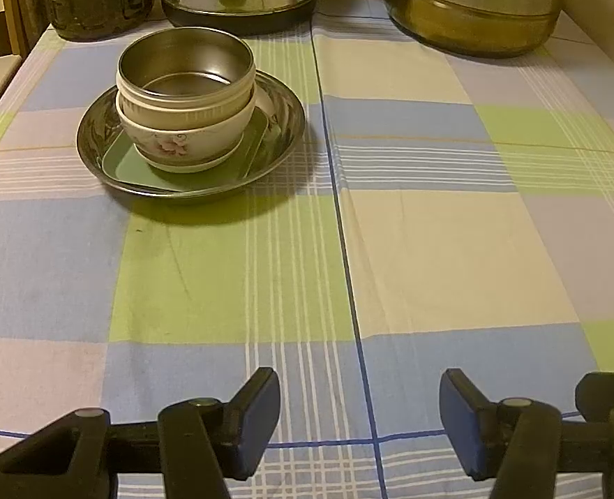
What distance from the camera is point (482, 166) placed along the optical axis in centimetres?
47.8

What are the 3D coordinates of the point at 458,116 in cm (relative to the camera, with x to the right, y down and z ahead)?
(16.1, -14.4, 53.3)

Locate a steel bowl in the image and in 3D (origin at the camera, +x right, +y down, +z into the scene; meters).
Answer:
(185, 72), at (-0.113, -0.159, 0.445)

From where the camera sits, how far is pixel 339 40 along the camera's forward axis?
63.8cm

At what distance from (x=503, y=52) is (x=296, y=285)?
444 millimetres

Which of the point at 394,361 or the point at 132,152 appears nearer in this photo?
the point at 394,361

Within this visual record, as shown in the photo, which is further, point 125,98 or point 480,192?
point 480,192

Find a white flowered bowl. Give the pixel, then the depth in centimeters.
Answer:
[185,141], 39.8 centimeters

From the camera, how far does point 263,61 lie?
1.972ft

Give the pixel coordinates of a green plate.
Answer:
(123, 155)

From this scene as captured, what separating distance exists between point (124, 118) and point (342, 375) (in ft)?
0.861

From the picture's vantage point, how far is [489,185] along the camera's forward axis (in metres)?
0.459

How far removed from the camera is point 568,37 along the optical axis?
27.68 inches

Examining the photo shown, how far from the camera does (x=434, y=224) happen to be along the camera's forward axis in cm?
42.5

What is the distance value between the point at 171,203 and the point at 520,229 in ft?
0.987

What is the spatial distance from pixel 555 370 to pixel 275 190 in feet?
0.890

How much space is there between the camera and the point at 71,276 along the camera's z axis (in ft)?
1.237

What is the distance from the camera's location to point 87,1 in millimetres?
586

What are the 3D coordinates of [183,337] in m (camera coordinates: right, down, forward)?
(-0.086, 0.060, 0.349)

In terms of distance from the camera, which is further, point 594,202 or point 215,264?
point 594,202

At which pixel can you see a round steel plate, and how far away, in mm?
[282,116], 485 mm
